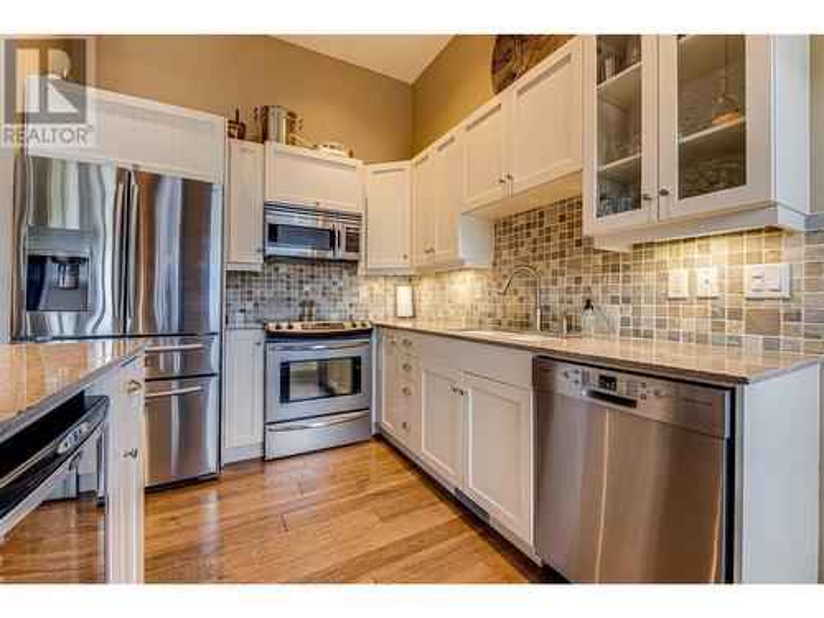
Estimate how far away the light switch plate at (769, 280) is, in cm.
131.0
